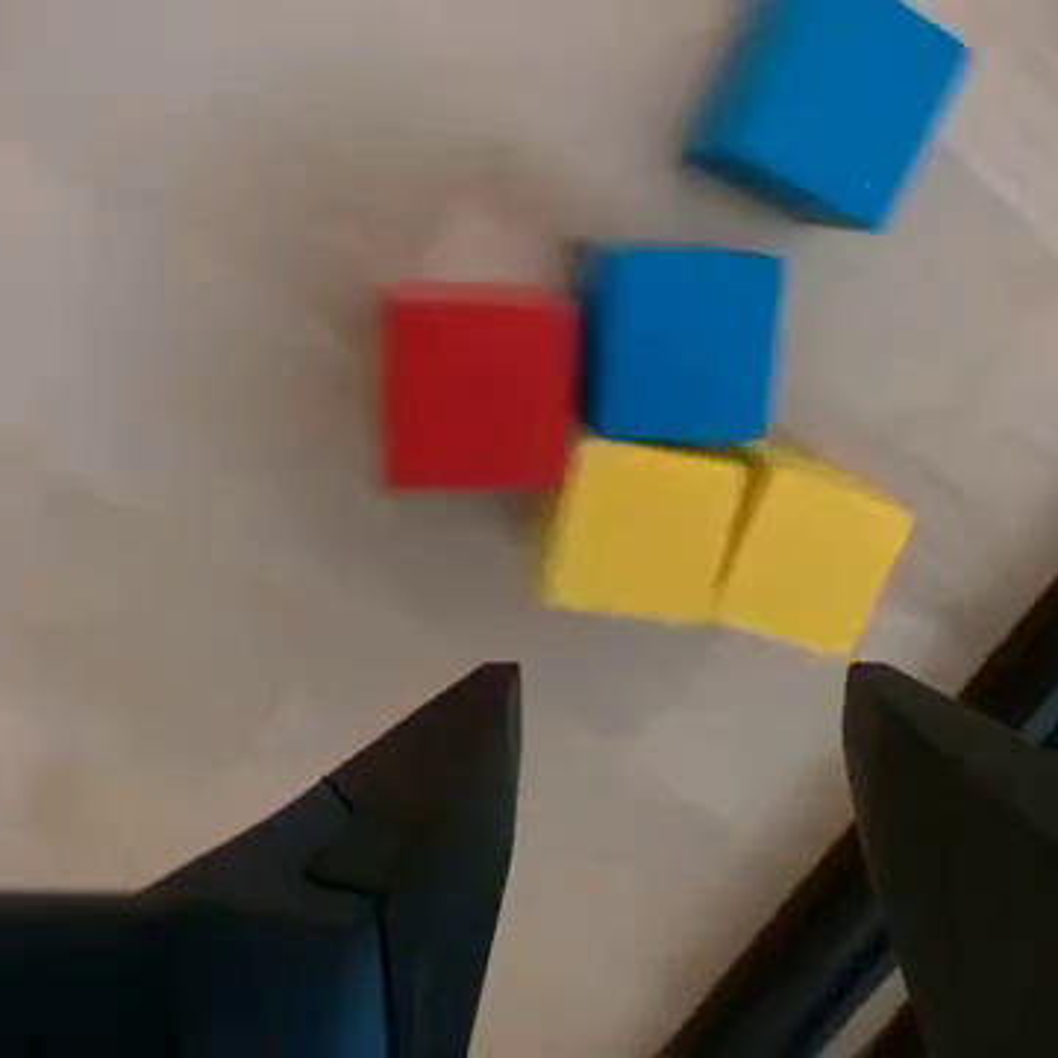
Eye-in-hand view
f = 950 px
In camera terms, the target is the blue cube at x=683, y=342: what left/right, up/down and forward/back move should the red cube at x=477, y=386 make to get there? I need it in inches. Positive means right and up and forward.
[1.3, 0.3, 0.2]
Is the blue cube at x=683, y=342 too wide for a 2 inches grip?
Nope.
